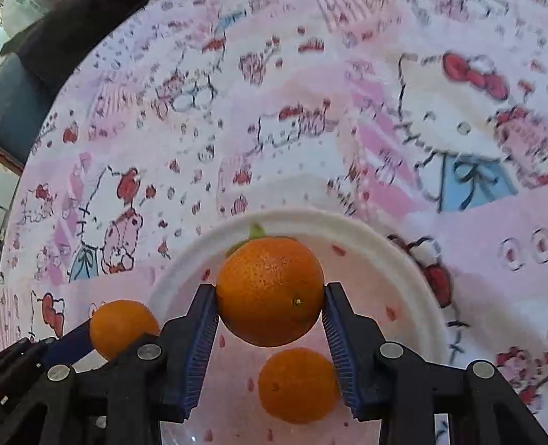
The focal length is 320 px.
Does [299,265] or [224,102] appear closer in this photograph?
[299,265]

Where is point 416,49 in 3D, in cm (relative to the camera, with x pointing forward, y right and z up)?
(21.0, 11.6, 13.9)

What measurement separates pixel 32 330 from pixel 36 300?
0.04m

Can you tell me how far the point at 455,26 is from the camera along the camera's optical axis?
0.20 m

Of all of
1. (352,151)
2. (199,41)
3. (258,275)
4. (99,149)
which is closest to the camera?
(258,275)

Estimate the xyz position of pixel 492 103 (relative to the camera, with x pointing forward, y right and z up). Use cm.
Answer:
(16.3, 14.7, 7.8)

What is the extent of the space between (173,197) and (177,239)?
0.04 meters

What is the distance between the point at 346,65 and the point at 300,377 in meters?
0.23

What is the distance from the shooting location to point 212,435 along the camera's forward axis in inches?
6.79

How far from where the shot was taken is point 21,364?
0.415 feet

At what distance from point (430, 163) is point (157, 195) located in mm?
218

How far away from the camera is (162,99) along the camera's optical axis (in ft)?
1.08

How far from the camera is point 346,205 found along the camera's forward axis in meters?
0.19

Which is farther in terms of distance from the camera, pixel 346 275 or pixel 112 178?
pixel 112 178

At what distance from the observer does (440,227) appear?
0.497ft

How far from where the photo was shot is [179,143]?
285 millimetres

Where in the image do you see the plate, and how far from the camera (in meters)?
(406,281), 0.152 meters

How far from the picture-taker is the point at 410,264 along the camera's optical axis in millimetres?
151
